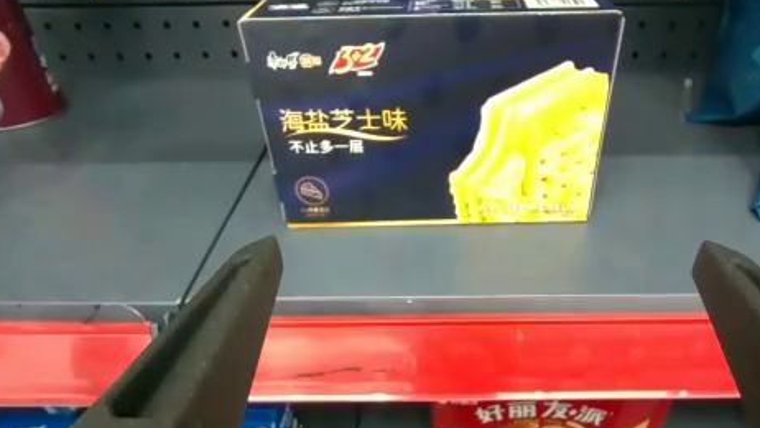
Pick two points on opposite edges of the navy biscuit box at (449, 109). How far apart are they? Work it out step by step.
Actual size ≈ 17.0 cm
Edges: (260, 113), (607, 107)
Size in pixels = √((607 − 260)² + (113 − 107)²) = 347 px
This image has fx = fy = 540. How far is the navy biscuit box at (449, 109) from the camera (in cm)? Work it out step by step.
Depth = focal length × actual size ÷ size in pixels = 540 × 17.0 ÷ 347 = 26.5 cm
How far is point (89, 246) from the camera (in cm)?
27.7
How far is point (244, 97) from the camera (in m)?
0.427
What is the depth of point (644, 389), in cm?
25.2
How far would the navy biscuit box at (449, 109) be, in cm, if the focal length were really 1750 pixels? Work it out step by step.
Depth = focal length × actual size ÷ size in pixels = 1750 × 17.0 ÷ 347 = 85.7 cm
